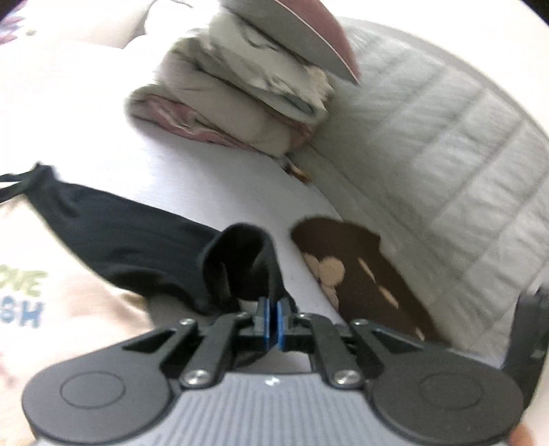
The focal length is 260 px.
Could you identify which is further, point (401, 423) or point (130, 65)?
point (130, 65)

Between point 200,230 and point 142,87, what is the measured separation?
0.363 metres

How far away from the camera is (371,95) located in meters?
0.631

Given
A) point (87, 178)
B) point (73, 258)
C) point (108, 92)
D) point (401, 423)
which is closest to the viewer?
point (401, 423)

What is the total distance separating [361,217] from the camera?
0.596 meters

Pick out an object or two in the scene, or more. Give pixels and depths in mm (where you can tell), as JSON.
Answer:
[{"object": "black garment", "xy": [130, 240], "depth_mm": 237}, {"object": "pale printed garment", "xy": [31, 302]}, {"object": "pale bed sheet", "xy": [212, 185], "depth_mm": 416}]

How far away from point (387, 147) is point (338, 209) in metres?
0.212

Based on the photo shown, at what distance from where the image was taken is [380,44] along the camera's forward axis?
2.077 feet

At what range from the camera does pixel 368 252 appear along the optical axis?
1.551ft

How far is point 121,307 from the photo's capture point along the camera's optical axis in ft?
0.601

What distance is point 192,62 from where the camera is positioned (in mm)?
386

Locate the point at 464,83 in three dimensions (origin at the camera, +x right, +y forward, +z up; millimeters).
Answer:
(545, 464, 447)

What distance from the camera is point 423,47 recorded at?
54.3cm

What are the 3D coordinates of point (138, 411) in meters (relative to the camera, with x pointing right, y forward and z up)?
(-0.030, 0.043, -0.039)

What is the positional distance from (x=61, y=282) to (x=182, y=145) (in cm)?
37.1

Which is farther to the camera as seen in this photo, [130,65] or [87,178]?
[130,65]

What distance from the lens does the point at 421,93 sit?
1.776 feet

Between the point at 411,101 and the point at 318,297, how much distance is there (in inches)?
23.71
